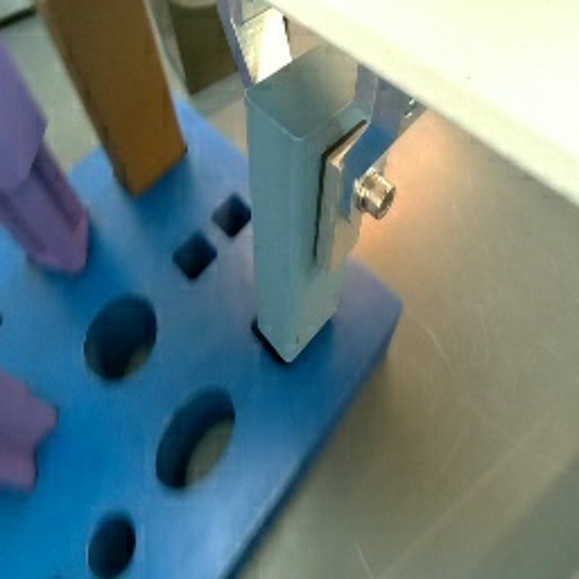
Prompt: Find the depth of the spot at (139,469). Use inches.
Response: It's roughly 6.9 inches from the lens.

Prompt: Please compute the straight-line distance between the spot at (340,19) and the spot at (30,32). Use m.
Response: Somewhere around 0.513 metres.

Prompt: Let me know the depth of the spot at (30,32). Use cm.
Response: Somewhere near 42.5 centimetres.

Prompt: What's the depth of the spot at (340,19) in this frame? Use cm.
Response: Depth: 7.2 centimetres.

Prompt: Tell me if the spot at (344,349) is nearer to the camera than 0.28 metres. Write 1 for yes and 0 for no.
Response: 1

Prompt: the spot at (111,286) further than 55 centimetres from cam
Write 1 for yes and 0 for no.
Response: 0

